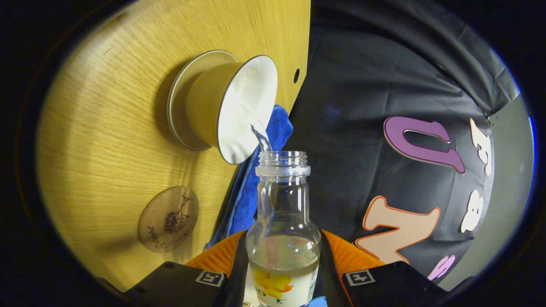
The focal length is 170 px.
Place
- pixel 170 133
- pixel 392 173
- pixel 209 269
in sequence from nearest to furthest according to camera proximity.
1. pixel 209 269
2. pixel 170 133
3. pixel 392 173

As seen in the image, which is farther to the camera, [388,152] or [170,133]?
[388,152]

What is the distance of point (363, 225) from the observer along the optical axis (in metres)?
0.398

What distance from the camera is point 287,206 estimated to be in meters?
0.109

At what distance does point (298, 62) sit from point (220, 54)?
1.447 ft

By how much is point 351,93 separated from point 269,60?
541 millimetres

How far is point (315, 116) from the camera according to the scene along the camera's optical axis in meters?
0.550

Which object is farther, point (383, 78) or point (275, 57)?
point (383, 78)

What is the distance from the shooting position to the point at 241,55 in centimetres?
19.8

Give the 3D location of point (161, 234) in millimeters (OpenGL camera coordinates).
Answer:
(-138, -108, -143)

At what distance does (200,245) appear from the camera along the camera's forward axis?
24.2 centimetres

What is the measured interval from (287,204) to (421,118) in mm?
712

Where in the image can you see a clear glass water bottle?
(283,227)

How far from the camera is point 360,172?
454 mm

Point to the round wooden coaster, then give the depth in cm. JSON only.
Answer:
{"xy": [168, 218], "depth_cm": 15.5}

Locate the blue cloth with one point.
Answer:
[245,205]

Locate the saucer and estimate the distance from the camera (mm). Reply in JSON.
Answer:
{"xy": [182, 97], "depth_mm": 119}

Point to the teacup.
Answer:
(237,108)

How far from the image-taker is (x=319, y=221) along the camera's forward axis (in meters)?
0.442

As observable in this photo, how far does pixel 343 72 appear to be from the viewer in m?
0.583

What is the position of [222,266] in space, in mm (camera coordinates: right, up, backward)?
(-34, -78, -76)

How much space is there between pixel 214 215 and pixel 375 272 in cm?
28.1
